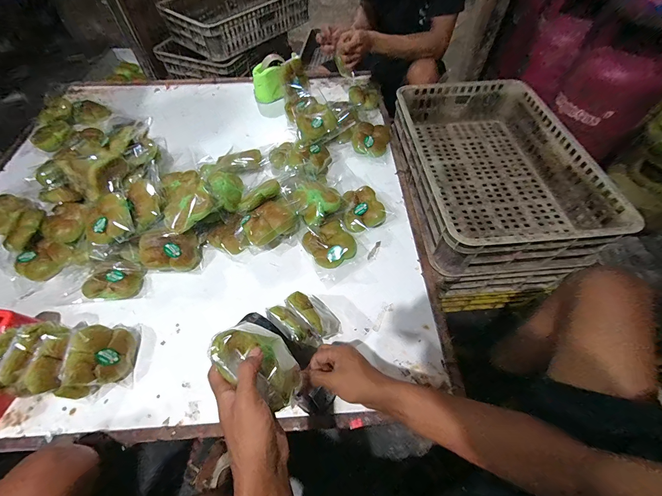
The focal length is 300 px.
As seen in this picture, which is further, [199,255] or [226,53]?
[226,53]

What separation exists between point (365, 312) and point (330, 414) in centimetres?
20.7

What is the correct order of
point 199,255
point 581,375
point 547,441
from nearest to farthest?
point 547,441 → point 581,375 → point 199,255

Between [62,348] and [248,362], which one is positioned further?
[62,348]

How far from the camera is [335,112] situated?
0.952m

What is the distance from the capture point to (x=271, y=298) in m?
0.670

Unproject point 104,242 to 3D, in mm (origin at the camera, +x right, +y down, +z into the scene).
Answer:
(-500, -13, 659)

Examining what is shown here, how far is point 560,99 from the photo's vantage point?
3.652 feet

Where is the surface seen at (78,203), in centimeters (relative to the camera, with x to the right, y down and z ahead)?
(-60.8, -10.7, 71.6)

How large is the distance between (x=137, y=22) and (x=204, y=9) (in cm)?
30.4

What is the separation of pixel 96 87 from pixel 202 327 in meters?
1.065

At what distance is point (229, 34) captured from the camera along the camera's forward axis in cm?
121.0

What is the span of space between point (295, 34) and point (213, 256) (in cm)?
150.7

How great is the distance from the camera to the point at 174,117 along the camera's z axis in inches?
41.21

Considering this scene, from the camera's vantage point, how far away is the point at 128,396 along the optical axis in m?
0.563

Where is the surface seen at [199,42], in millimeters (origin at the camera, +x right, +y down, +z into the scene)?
(-534, -833, 1209)

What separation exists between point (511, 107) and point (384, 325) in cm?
82.0

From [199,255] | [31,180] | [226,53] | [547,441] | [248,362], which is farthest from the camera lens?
[226,53]

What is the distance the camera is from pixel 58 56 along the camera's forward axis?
5.084 feet

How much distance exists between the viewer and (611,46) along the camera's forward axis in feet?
3.041

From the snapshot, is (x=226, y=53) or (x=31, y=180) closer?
(x=31, y=180)

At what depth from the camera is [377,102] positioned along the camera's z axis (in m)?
1.003

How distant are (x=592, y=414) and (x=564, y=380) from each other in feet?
1.572
